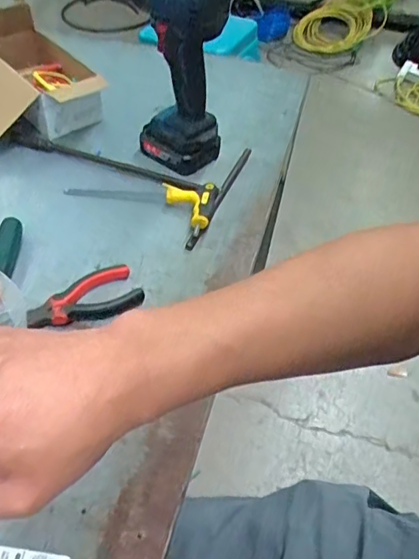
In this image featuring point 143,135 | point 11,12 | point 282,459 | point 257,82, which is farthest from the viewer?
point 282,459

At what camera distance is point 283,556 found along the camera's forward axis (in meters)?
0.456

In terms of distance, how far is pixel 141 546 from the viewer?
359 mm

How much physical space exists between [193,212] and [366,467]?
29.89 inches

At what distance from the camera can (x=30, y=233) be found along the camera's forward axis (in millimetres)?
565

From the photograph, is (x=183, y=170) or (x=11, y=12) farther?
(x=11, y=12)

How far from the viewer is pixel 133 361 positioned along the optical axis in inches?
10.47

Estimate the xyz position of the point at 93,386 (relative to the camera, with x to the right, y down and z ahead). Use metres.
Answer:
(-0.057, 0.053, 0.255)

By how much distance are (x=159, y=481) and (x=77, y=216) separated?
32.3 centimetres

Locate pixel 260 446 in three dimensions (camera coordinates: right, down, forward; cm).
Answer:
(10.5, 34.6, 108.1)

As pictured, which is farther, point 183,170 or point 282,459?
point 282,459

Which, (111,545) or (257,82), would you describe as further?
(257,82)

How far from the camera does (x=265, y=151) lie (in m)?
0.708

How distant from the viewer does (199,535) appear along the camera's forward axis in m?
0.502

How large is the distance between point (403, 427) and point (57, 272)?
2.785 feet

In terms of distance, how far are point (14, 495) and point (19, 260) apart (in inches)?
13.28

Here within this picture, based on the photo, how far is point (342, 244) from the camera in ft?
1.116

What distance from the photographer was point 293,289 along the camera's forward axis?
0.309m

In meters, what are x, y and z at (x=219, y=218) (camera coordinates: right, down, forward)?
(0.011, -0.069, 0.599)

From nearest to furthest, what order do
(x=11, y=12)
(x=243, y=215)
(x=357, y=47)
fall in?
(x=243, y=215) < (x=11, y=12) < (x=357, y=47)

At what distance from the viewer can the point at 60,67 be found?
29.64 inches

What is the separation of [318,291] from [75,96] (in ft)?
1.701
